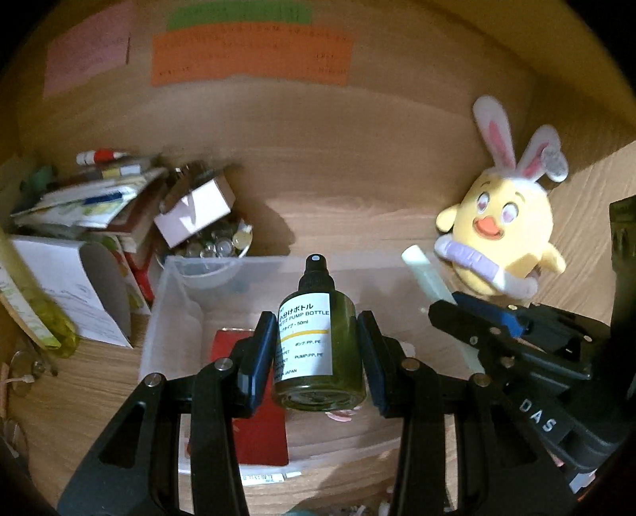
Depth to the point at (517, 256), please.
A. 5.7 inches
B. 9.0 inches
B
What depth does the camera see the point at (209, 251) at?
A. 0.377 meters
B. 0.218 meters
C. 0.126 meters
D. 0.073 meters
B
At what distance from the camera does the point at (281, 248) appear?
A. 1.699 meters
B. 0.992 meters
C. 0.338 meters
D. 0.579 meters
C
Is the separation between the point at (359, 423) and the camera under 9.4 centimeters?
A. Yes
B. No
B
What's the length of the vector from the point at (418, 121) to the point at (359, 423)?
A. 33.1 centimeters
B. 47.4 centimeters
A
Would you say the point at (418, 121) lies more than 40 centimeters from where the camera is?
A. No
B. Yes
A
